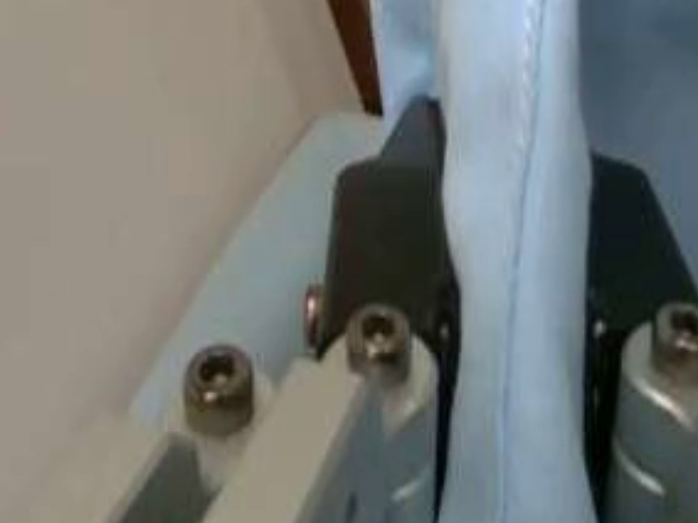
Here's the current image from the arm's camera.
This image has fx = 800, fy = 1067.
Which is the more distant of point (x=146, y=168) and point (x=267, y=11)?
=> point (x=267, y=11)
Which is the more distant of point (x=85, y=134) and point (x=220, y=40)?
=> point (x=220, y=40)
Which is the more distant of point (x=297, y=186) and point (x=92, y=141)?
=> point (x=297, y=186)
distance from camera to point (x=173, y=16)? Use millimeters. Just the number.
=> 748
